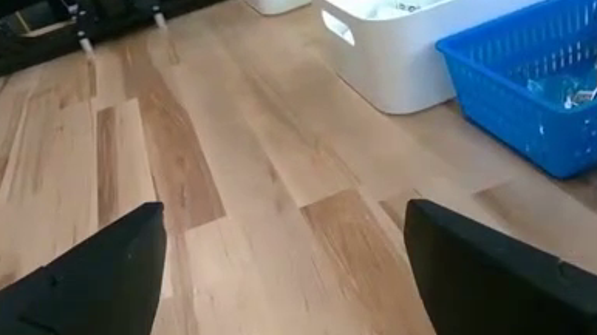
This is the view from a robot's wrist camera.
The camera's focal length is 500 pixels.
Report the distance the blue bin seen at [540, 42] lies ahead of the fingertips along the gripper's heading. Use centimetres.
25 cm.
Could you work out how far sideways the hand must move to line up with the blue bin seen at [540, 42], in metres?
0.19 m right.
